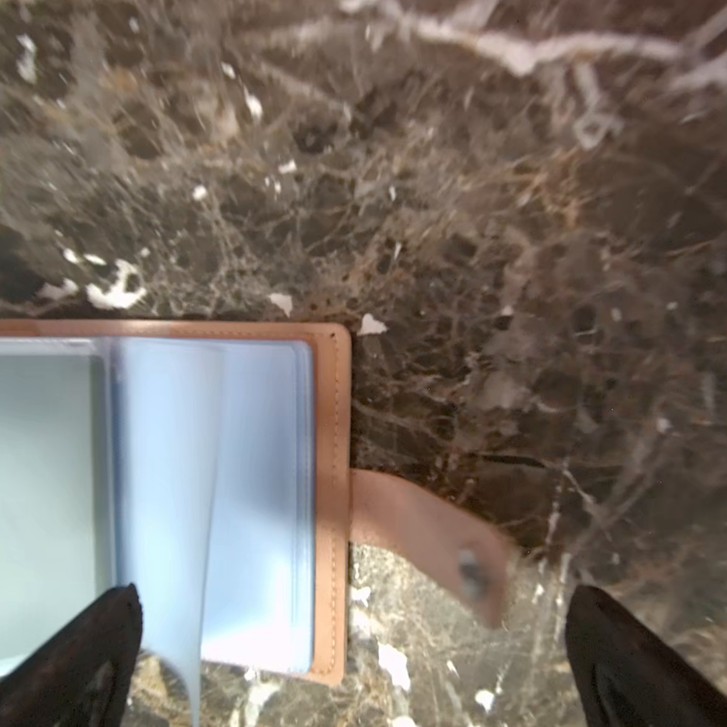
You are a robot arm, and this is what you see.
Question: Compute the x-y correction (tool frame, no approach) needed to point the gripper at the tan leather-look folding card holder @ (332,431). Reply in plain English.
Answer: Pointing the fingers straight at the tan leather-look folding card holder @ (332,431) calls for a shift of 0.6 centimetres left and 1.2 centimetres up.

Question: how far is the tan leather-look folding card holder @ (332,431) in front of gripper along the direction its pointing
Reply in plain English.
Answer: The approach-axis offset between the TCP and the tan leather-look folding card holder @ (332,431) is 4.4 centimetres.

